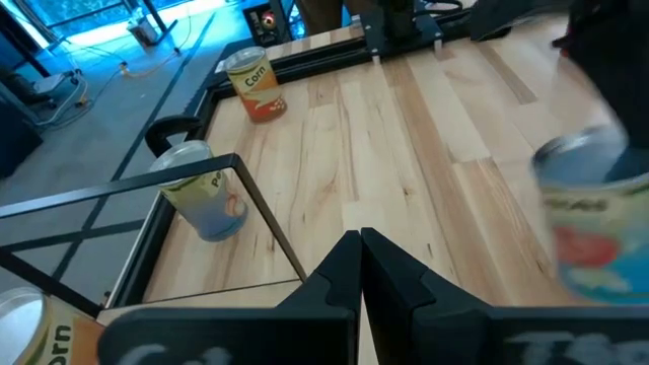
In terms of depth, which comes first from the camera: the silver lid at [586, 160] or the orange corn can at [248, 69]?
A: the orange corn can
B: the silver lid
B
For my lab report, what is the width of the orange corn can at [248, 69]?
A: 26 cm
B: 13 cm
C: 6 cm
C
Need the orange corn can at [248, 69]'s length.
A: 12 cm
B: 17 cm
A
From the silver lid at [586, 160], how far is the orange corn can at [248, 69]?
A: 27 cm
B: 42 cm
B
